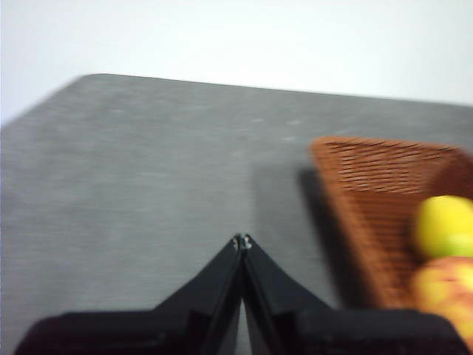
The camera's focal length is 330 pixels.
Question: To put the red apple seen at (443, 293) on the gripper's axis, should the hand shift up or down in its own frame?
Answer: Move the gripper down.

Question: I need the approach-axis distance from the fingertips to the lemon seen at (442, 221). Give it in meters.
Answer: 0.132m forward.

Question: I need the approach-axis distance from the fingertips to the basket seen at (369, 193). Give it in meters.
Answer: 0.247m forward.

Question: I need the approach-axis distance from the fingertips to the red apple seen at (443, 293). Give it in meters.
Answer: 0.046m forward.

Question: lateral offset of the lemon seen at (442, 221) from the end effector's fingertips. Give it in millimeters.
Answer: Approximately 164mm to the right.

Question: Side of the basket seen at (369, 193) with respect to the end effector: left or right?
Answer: The basket seen at (369, 193)? right.

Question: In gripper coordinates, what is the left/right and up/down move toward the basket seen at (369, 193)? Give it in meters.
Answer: You'd move 0.148m to the right and 0.083m down.

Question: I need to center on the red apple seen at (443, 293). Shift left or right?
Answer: Confirmed: right.

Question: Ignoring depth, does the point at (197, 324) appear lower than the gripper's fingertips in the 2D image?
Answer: Yes.

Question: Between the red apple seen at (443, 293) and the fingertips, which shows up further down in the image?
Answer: In the image, the red apple seen at (443, 293) appears further down.

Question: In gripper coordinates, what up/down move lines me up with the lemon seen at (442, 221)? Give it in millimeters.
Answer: It's 59mm down.

